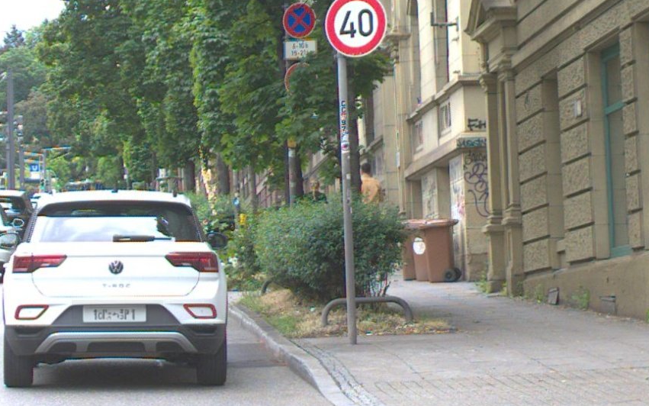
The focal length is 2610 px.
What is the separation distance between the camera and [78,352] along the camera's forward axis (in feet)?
64.2

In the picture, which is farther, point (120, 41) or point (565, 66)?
point (120, 41)

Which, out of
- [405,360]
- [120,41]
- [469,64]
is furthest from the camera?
[120,41]

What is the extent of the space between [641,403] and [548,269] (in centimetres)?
1573

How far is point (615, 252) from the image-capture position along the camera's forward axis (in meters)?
28.8

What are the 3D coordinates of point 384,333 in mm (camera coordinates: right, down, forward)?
(577, 1236, 25080)

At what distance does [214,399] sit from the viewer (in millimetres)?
19593

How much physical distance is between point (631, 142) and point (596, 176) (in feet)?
3.61

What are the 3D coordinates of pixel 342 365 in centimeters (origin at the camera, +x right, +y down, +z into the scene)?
(14, 132, 2136)

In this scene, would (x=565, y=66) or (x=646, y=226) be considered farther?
(x=565, y=66)

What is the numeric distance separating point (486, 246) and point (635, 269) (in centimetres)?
1142

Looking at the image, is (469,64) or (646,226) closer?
(646,226)

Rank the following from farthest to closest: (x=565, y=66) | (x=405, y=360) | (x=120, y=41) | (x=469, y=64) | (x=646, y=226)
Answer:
(x=120, y=41), (x=469, y=64), (x=565, y=66), (x=646, y=226), (x=405, y=360)

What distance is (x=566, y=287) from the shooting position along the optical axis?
104 feet

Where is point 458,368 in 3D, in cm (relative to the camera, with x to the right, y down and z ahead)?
(106, 131, 2077)

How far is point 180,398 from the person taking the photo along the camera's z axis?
19.6m

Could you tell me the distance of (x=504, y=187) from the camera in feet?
127

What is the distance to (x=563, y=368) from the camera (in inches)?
807

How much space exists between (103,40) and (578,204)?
36.7 meters

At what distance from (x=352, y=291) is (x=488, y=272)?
11.7 meters

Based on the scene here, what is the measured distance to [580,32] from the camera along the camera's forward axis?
3019 cm

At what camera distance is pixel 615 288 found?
94.0 ft

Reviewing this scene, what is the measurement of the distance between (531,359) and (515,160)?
14.0 m
